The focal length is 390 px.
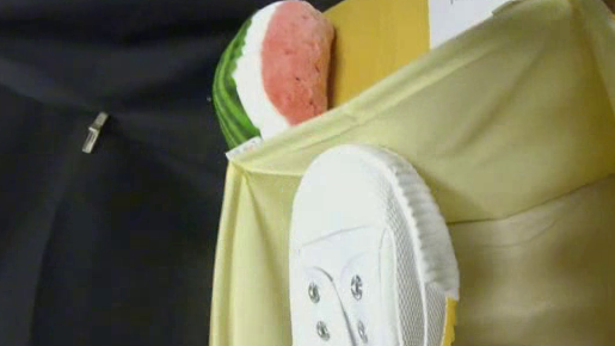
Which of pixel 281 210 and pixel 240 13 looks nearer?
pixel 281 210

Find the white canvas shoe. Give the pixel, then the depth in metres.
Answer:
(367,269), 0.138 metres

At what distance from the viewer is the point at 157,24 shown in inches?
30.14

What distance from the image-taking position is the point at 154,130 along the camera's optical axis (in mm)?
1044

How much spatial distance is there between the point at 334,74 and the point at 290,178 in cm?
36.8

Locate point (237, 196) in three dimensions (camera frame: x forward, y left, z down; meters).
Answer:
(0.223, 0.041, 0.014)

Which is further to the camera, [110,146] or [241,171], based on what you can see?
[110,146]

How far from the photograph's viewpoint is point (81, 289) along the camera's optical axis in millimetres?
795

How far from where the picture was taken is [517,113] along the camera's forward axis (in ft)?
0.504

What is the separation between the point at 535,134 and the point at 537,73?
0.154 ft

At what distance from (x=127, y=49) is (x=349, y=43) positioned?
1.894 feet

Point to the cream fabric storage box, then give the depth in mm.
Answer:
[542, 269], 217 mm

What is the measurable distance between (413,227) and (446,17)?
313 mm

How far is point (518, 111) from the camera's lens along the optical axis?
152mm

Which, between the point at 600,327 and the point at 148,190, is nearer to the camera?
the point at 600,327

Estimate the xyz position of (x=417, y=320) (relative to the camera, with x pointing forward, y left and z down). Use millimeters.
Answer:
(121, -36, 57)

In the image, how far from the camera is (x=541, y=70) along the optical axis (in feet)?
0.422

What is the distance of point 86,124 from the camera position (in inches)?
37.90

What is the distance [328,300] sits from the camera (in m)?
0.149
